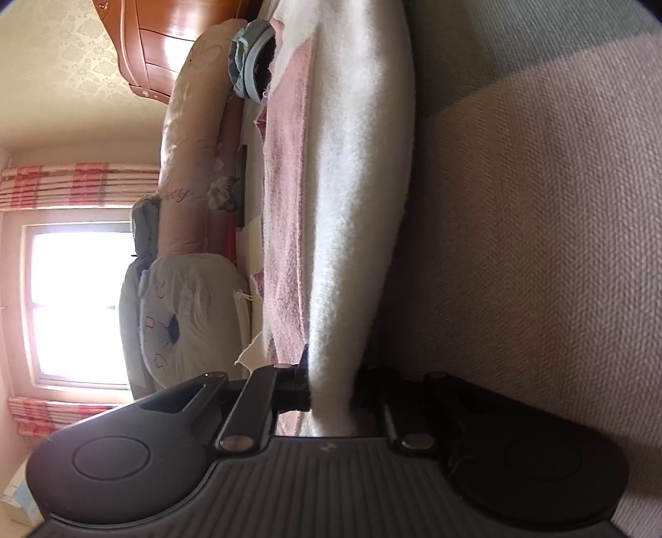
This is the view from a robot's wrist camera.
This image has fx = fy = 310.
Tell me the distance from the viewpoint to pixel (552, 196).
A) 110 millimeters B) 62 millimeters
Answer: B
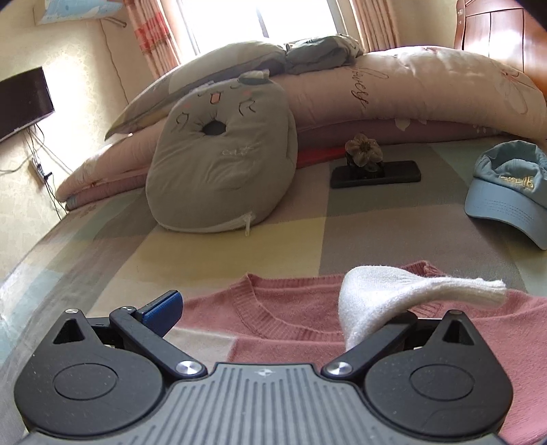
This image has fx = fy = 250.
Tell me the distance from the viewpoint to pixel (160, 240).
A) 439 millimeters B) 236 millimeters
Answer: A
